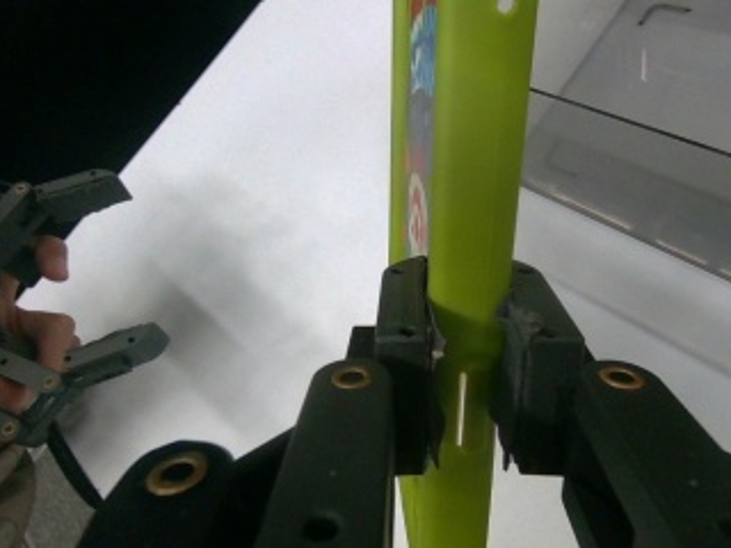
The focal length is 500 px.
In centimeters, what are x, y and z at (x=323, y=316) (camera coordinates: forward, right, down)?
(31.2, -2.5, 2.6)

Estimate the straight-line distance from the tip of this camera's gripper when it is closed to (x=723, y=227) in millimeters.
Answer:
199

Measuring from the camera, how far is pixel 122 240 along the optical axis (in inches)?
16.56

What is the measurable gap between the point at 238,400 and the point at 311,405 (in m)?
0.267

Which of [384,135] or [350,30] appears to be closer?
[384,135]

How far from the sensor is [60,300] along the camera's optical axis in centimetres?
42.6

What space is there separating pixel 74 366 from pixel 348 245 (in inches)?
6.34

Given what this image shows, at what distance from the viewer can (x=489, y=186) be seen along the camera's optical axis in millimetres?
75

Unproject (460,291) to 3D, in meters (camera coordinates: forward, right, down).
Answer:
(0.081, 0.016, 0.003)

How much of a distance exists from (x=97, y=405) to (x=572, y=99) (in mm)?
381

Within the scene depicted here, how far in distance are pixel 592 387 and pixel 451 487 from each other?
39 mm

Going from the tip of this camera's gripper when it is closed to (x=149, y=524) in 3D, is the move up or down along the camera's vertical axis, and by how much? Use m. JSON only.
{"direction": "down", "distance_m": 0.019}

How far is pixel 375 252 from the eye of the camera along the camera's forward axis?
313 mm

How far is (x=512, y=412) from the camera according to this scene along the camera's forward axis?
0.077 meters

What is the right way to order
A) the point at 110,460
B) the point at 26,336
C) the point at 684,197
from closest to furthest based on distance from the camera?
the point at 684,197 < the point at 26,336 < the point at 110,460

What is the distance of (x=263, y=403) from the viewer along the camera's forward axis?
0.308 metres

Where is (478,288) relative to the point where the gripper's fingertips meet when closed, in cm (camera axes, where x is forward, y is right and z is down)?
(-3.0, 0.0, -0.4)

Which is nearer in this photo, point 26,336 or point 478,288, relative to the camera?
point 478,288

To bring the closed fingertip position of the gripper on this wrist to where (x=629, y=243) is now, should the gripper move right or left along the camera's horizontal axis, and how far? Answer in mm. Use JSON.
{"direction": "right", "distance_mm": 119}

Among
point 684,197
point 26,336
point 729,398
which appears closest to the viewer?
point 729,398

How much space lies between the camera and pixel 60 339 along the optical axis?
310mm

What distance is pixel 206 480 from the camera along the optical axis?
5.8 centimetres

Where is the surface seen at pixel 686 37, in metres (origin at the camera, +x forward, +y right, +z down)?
(0.273, 0.187, -0.138)

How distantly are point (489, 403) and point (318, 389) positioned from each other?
3.4cm

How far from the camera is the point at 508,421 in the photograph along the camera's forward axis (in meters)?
0.079

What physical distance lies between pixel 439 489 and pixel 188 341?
291 millimetres

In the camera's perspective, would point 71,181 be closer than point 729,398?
No
